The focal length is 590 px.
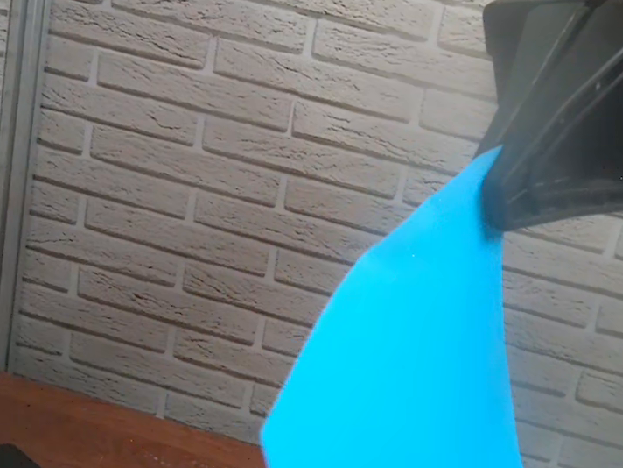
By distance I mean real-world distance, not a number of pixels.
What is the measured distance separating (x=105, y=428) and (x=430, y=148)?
512 millimetres

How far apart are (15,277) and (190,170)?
0.293 meters

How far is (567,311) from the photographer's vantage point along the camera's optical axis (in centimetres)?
71.7

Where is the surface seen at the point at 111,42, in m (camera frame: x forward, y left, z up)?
(0.790, 0.251, 0.234)

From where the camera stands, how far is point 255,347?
32.70 inches

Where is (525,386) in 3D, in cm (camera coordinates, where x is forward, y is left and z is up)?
(75.0, -28.1, -18.3)

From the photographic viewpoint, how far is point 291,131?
0.757 metres

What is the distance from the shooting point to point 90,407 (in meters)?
0.821

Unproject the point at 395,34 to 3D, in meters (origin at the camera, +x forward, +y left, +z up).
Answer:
(0.696, -0.106, 0.228)

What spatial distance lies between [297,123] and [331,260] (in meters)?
0.172

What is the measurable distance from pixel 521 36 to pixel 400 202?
537 millimetres

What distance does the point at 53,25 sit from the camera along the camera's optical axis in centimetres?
80.5

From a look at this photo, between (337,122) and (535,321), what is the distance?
1.134 ft

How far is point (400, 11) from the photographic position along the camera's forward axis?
68.8 centimetres

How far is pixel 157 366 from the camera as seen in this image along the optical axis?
2.859 feet

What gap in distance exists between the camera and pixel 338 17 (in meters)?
0.709

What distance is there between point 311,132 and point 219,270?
0.215 m

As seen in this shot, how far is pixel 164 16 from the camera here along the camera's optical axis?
2.511ft
